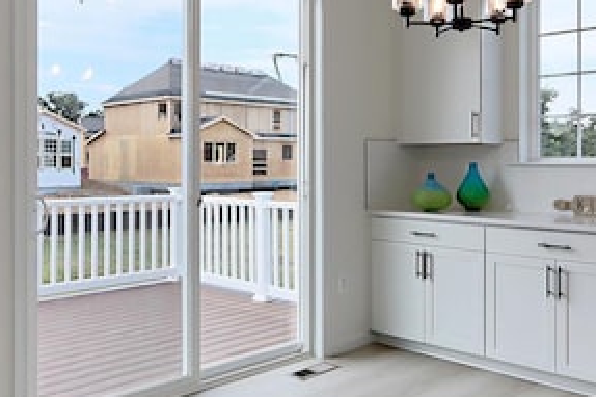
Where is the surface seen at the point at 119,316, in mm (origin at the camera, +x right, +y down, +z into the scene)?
(-1032, 684, 3861)

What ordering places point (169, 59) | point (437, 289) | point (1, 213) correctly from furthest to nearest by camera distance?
point (437, 289)
point (169, 59)
point (1, 213)

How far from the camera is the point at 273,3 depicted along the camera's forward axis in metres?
3.99

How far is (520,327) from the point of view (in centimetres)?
368

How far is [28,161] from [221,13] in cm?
141

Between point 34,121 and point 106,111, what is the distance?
0.41 m

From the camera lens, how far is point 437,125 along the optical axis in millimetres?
4393

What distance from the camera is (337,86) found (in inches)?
166

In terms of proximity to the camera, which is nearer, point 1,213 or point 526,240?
point 1,213

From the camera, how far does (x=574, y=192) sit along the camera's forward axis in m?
4.00

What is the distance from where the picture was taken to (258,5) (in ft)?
12.8

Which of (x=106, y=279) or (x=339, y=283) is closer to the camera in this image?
(x=106, y=279)

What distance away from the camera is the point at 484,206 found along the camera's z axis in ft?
14.2

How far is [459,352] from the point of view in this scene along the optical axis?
4009 mm

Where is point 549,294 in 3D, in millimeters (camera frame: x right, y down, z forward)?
(1413, 531, 3540)

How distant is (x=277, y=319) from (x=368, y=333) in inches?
26.2

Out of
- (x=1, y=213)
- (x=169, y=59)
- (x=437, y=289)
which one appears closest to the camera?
(x=1, y=213)

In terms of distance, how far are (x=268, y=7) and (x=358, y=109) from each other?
36.6 inches

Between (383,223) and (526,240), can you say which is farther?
(383,223)

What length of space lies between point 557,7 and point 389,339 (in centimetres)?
252

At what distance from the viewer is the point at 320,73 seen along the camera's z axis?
4.11 meters

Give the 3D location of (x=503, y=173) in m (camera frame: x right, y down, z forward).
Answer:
(1.42, -0.18, 4.33)

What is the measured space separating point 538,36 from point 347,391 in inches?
103
